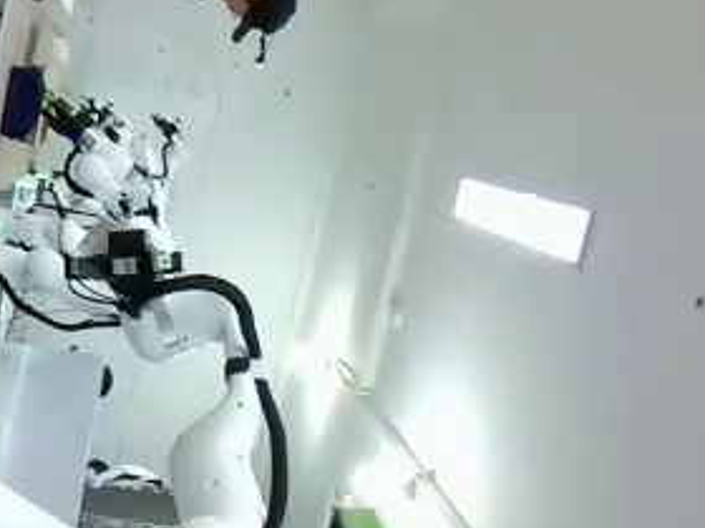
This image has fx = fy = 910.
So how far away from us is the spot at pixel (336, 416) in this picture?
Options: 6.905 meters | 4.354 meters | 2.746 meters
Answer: 4.354 meters
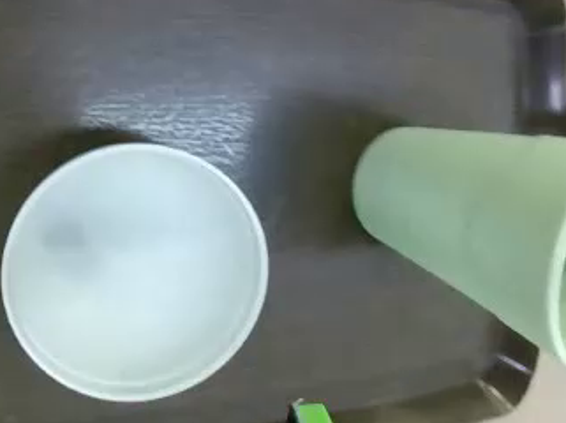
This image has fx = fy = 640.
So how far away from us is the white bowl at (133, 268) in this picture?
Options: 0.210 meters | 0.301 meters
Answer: 0.301 meters
